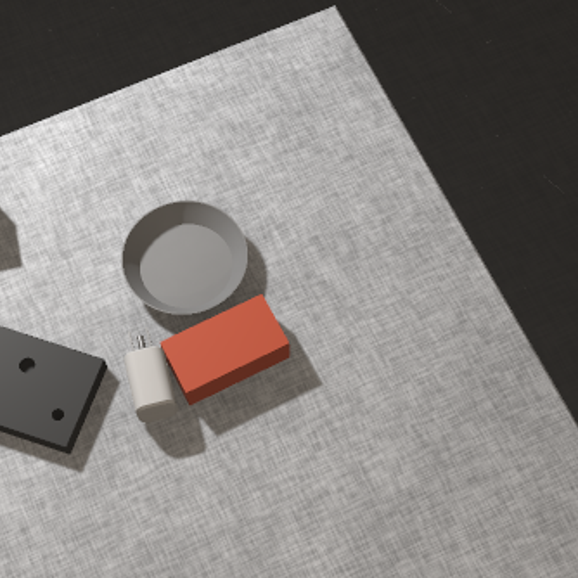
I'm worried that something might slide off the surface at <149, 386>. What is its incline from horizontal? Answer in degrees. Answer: About 0 degrees.
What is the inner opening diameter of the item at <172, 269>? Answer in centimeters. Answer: About 9.1 cm.
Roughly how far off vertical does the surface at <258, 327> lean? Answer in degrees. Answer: About 90 degrees.
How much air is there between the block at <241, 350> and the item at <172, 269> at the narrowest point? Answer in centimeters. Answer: About 1.1 cm.
